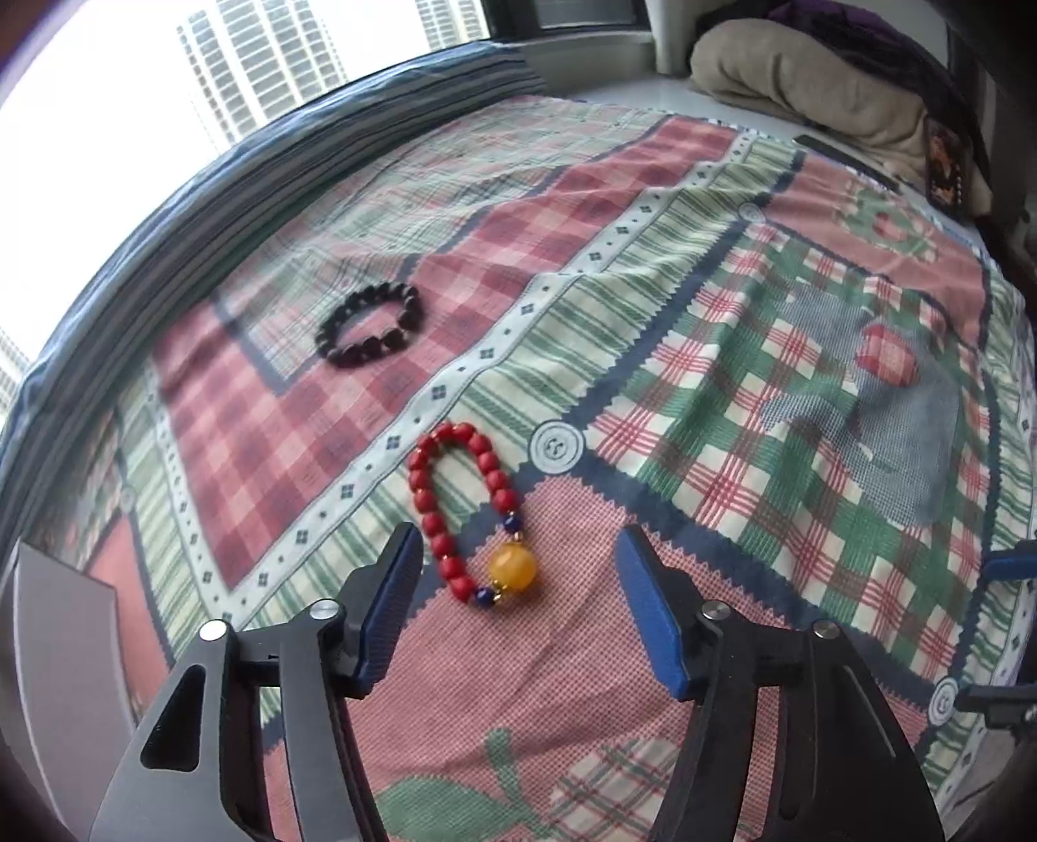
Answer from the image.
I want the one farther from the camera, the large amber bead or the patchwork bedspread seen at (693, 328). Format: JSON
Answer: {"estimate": "patchwork bedspread"}
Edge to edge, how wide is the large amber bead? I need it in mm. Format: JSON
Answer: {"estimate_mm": 17}
